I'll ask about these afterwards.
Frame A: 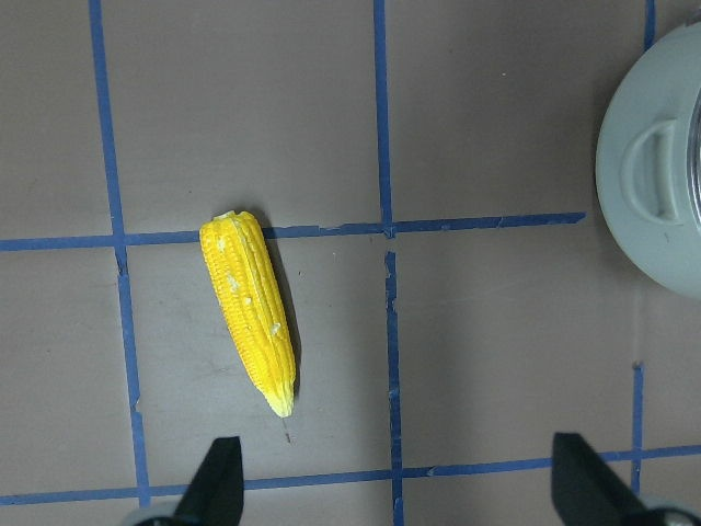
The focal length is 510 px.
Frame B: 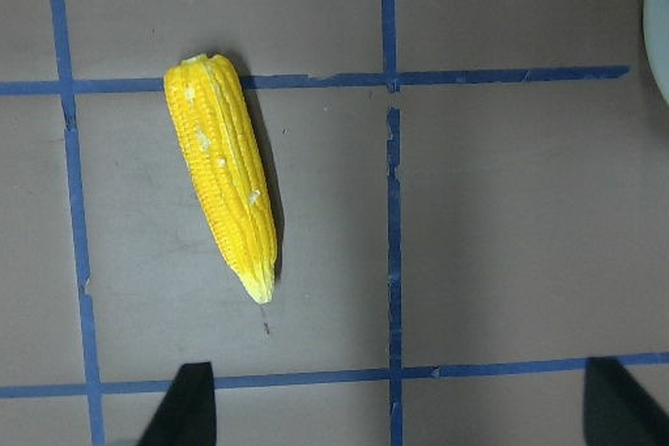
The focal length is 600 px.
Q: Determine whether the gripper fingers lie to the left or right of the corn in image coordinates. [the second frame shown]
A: Right.
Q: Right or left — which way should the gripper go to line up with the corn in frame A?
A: Left.
